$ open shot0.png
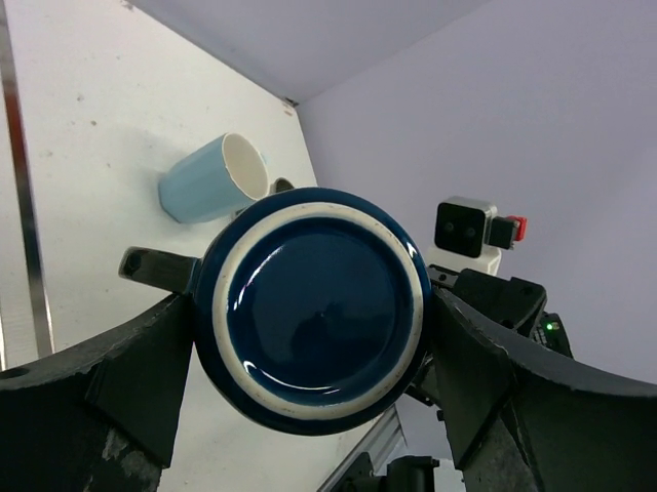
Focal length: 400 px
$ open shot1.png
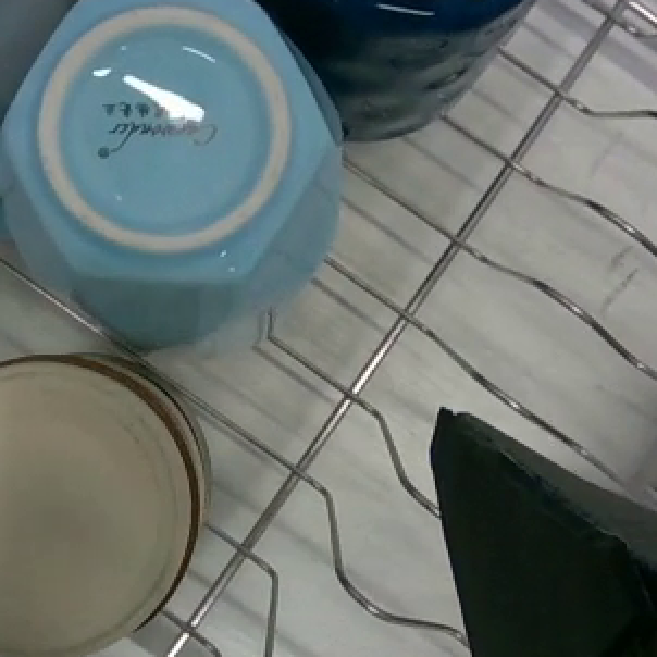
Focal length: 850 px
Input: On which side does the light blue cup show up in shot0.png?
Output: left
